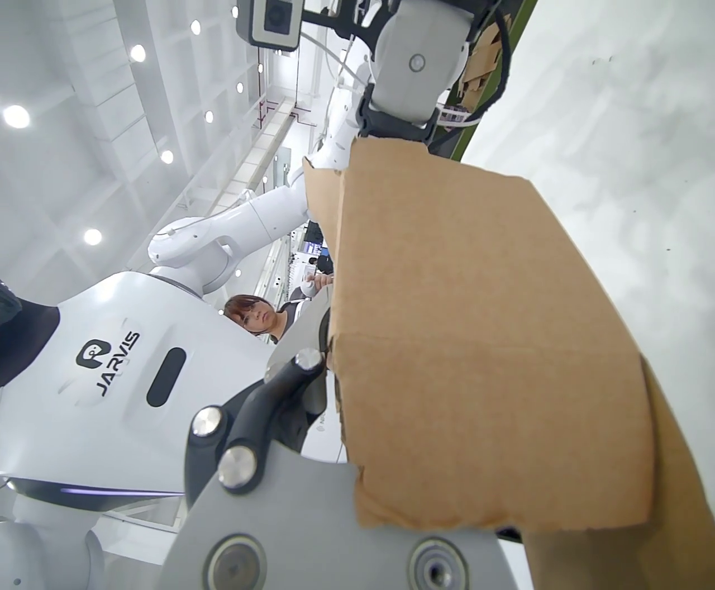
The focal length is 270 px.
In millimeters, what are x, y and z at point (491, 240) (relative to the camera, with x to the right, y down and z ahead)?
(46, -13, 82)

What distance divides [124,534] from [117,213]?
172.67 inches

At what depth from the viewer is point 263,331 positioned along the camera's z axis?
1.056m

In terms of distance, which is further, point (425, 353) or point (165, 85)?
point (165, 85)

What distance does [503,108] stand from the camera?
1.280ft

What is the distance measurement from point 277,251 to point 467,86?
216.90 inches

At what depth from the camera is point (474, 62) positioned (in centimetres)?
76.0

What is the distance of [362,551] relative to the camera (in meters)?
0.044

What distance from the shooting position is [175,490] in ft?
0.987

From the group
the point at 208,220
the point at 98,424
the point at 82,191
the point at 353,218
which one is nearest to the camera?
the point at 353,218

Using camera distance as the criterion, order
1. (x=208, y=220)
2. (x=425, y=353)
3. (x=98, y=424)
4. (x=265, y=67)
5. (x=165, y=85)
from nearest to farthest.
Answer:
(x=425, y=353) < (x=98, y=424) < (x=208, y=220) < (x=165, y=85) < (x=265, y=67)

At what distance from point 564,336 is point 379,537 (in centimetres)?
5.9

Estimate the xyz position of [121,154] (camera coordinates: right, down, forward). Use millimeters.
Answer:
(-3341, -1887, 3727)

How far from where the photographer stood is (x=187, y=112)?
4.526m

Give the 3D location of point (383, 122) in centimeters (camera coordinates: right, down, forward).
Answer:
(2.1, -9.5, 15.4)

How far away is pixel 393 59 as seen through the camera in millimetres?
139

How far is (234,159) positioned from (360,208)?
22.753 ft

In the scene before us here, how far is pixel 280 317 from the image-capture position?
3.589 feet

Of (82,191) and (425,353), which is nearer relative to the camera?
(425,353)

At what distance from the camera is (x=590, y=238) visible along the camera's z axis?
22.8cm

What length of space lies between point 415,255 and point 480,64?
0.964m

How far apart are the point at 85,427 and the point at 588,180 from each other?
553mm
